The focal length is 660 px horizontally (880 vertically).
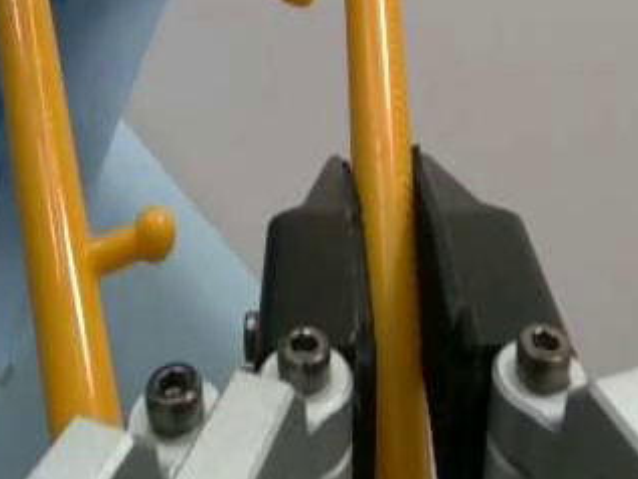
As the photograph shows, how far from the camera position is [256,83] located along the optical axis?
68.8 cm

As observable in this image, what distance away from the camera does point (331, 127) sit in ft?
2.245

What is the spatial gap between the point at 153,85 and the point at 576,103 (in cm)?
44.1

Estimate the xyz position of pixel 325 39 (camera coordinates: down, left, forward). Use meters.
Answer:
(-0.158, -0.006, 0.680)

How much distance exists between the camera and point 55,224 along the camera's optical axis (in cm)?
12.3

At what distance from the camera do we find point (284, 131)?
68.5cm

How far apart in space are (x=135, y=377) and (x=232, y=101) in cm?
23.5

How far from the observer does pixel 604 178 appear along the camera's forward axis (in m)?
0.652

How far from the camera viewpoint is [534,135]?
0.659 m

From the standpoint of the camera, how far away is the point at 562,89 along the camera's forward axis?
65.7 centimetres

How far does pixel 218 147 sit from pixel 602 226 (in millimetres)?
397

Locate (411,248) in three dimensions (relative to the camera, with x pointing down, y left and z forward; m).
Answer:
(0.001, -0.017, 0.121)

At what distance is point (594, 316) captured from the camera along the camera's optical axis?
651 mm
